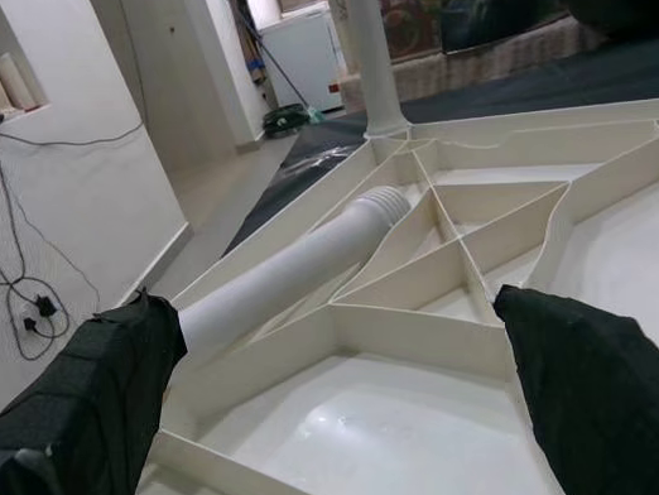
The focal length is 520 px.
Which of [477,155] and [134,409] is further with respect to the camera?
[477,155]

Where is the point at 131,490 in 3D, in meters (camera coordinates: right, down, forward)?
(-0.032, 0.039, 0.081)

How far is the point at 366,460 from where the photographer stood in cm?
22.9

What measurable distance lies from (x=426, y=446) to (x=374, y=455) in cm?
2.3

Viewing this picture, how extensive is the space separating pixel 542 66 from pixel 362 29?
1.169 ft

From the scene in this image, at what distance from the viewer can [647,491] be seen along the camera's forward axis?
0.064 metres

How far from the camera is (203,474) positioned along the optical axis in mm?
233

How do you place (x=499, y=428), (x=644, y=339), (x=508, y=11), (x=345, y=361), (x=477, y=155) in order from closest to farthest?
(x=644, y=339)
(x=499, y=428)
(x=345, y=361)
(x=477, y=155)
(x=508, y=11)

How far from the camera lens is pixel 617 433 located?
6.9 cm

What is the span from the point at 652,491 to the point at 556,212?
0.270 metres

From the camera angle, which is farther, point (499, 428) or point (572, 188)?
point (572, 188)

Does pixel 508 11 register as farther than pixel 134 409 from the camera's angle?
Yes

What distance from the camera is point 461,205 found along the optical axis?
0.381 metres

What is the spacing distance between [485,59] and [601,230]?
84.7 cm

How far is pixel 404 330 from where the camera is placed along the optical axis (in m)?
0.266

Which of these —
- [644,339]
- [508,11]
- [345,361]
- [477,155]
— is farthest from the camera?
[508,11]

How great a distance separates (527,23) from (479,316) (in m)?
0.987

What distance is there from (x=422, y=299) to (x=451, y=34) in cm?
91.2

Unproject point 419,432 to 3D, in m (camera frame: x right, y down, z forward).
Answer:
(0.041, 0.084, 0.235)

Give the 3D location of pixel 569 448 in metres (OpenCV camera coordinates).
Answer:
(0.037, 0.031, 0.081)

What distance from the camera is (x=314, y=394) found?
272mm

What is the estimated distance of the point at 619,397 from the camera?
2.72 inches

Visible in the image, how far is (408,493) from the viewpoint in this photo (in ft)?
0.687
